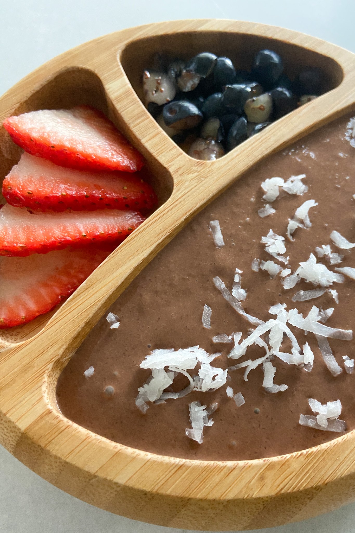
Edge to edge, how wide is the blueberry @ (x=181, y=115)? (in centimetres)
1.1cm
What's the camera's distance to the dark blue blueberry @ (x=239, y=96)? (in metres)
0.170m
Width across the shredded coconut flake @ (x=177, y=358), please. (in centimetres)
0.4cm
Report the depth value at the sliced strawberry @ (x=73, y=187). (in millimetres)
161mm
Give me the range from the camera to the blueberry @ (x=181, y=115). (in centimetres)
17.1cm
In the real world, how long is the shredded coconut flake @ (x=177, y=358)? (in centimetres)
1.9cm
